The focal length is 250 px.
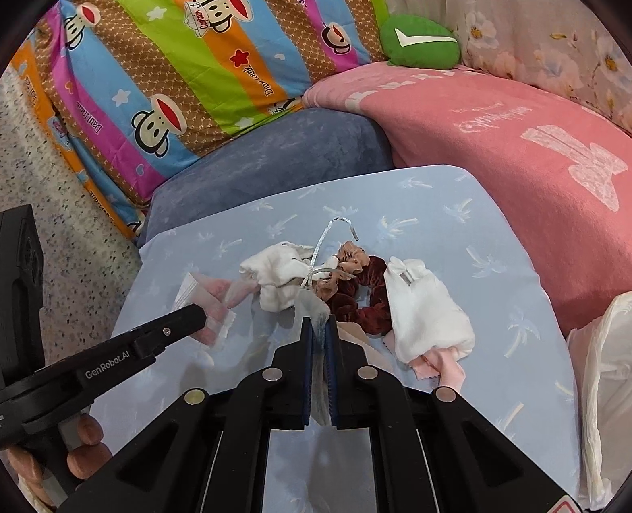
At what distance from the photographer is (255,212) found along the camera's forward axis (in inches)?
16.34

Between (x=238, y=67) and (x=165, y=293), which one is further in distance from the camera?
(x=238, y=67)

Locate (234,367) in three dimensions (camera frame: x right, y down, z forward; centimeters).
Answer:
(-8.7, 11.6, 23.5)

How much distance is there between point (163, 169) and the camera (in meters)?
0.736

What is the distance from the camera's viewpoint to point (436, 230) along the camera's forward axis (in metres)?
0.272

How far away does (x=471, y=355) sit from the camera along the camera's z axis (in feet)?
0.562

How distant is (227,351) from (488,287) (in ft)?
0.934

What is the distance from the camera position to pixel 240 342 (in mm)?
255

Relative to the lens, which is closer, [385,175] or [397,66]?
[385,175]

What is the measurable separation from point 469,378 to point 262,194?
0.550 meters

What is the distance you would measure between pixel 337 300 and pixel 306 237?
130 millimetres

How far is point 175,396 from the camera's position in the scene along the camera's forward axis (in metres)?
0.228

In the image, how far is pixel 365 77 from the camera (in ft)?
2.368

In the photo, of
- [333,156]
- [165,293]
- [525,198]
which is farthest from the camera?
[333,156]

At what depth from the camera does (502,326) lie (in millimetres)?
176

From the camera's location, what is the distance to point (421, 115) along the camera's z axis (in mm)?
424

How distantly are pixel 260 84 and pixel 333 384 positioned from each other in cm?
94.1

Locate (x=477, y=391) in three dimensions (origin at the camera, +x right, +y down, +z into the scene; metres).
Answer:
(0.132, 0.109, 0.150)

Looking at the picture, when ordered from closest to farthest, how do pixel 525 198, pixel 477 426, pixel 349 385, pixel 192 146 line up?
pixel 477 426, pixel 349 385, pixel 525 198, pixel 192 146

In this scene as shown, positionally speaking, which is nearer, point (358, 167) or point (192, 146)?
point (358, 167)

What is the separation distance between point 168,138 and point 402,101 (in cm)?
73.5

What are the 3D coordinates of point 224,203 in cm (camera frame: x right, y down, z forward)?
(-21.5, -12.6, 55.3)

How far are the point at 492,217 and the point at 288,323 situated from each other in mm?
281
